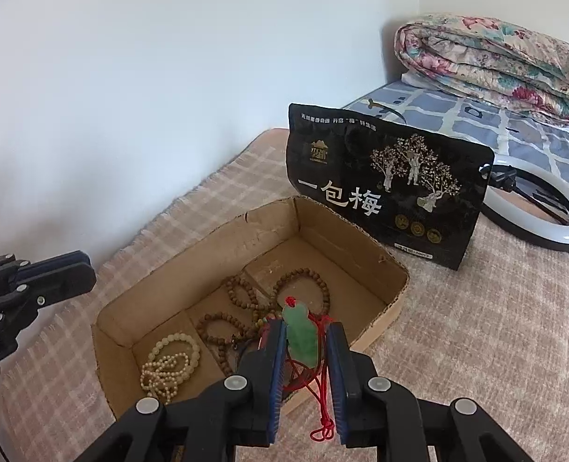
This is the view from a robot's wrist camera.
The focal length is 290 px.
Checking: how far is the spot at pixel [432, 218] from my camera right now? about 26.3 cm
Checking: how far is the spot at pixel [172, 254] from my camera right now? about 37.3 cm
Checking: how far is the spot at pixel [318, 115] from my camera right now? about 30.4 cm
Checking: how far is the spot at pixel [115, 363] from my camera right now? about 21.7 cm
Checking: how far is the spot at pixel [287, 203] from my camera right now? about 31.9 cm
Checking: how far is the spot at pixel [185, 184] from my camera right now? about 48.2 cm
